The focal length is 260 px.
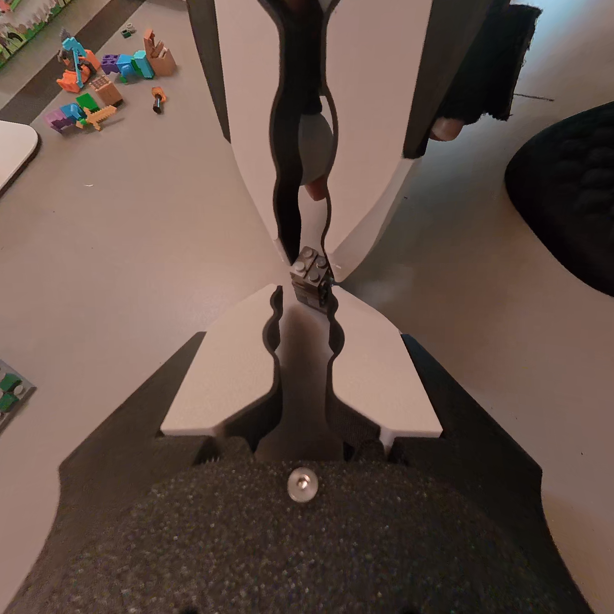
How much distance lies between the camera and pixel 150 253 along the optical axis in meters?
0.179

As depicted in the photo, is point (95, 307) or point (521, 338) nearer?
point (521, 338)

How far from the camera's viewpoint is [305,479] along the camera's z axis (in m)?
0.051

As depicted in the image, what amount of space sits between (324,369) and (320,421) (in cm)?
2.7

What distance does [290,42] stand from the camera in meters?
0.077

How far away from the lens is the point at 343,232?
0.308 feet

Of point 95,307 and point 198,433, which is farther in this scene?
point 95,307

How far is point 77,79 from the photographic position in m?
0.243

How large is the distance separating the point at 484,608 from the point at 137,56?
1.242ft

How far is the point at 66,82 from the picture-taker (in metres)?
0.242

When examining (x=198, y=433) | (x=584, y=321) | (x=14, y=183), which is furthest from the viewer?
(x=14, y=183)

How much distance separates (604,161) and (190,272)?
258 millimetres

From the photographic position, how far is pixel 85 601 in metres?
0.036

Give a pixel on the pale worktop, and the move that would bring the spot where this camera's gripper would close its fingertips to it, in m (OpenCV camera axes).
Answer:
(149,239), offset (-0.111, -0.039, 0.040)

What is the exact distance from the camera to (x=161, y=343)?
0.513ft

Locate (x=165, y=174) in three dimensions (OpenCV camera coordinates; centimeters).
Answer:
(-11.1, -10.5, 20.3)

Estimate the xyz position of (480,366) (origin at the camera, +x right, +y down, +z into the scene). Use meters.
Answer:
(0.092, 0.031, 0.136)

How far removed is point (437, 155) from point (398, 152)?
0.147 meters
